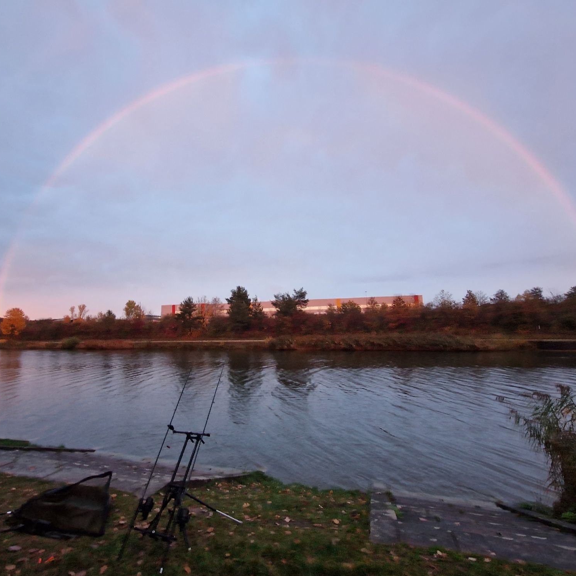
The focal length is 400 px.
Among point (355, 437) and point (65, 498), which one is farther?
point (355, 437)

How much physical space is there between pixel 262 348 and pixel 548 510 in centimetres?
4965

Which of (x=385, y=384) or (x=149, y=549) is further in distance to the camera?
(x=385, y=384)

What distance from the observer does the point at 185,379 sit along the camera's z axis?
27899 millimetres

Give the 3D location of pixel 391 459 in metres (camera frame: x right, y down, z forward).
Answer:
(2.90, 4.86, 11.50)

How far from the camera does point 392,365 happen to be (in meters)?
35.1

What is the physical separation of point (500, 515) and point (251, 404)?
43.8 feet

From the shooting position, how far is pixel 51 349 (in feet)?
205

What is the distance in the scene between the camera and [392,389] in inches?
914

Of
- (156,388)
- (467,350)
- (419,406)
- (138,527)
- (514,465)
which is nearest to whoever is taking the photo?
(138,527)

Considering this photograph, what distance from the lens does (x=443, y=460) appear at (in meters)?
11.5

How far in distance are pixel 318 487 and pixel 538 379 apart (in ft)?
71.7

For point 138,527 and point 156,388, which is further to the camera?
point 156,388

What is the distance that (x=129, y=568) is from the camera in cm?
436

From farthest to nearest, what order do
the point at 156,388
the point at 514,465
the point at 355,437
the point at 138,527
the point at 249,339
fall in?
the point at 249,339 > the point at 156,388 > the point at 355,437 > the point at 514,465 > the point at 138,527

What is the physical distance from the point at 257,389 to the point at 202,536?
1902 centimetres

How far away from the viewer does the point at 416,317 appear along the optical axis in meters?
65.6

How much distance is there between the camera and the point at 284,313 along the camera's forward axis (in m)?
67.4

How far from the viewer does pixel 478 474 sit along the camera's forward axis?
10476mm

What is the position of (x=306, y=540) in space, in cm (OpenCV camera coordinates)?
(23, 320, 516)

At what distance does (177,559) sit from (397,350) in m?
47.5

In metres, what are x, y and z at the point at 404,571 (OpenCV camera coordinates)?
(1.21, 2.97, 4.29)

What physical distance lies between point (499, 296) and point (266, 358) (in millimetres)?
45101
